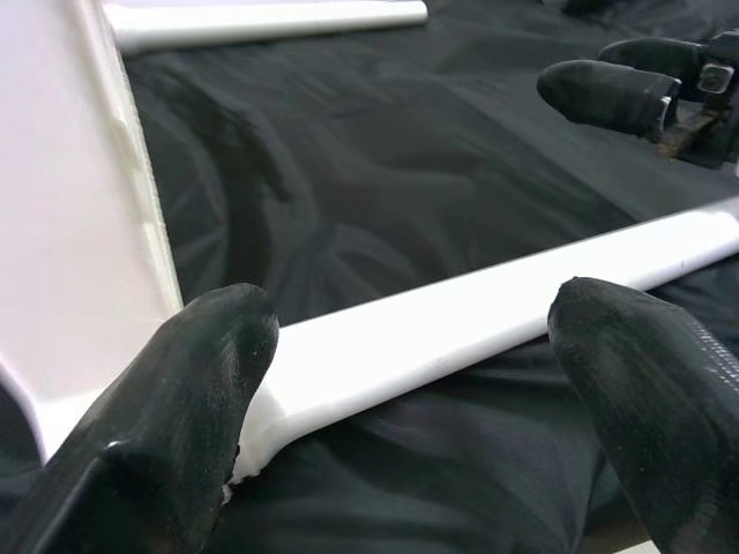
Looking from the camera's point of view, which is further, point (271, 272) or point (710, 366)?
point (271, 272)

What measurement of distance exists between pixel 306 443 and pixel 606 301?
0.354ft

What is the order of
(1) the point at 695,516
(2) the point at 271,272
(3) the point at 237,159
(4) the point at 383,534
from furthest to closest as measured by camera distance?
1. (3) the point at 237,159
2. (2) the point at 271,272
3. (4) the point at 383,534
4. (1) the point at 695,516

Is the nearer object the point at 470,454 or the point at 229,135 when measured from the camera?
the point at 470,454

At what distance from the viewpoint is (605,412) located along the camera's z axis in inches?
3.19

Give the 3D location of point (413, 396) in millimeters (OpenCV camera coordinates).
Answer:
(15, 42, 170)

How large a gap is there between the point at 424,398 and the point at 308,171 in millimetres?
180

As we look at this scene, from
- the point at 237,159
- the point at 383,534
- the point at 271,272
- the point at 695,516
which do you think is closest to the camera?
the point at 695,516

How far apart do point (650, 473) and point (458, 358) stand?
9.3 cm

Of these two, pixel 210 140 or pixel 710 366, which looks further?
pixel 210 140

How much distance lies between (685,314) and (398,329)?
10.0cm

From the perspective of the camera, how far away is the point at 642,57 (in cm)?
25.7

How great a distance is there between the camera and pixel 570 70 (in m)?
0.25

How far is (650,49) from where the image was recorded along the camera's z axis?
252mm

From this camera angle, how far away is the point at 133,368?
0.216 feet

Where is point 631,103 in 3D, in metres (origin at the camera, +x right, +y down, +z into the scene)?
(0.126, -0.085, 0.227)

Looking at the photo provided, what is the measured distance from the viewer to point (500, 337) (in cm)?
16.9

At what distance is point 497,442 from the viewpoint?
155 mm

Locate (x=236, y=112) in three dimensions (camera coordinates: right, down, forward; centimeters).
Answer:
(-10.7, -13.1, 36.9)

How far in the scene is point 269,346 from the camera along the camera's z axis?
0.319ft

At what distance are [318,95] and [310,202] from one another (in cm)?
17.9

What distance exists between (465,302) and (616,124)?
139 millimetres

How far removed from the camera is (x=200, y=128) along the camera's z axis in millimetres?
343
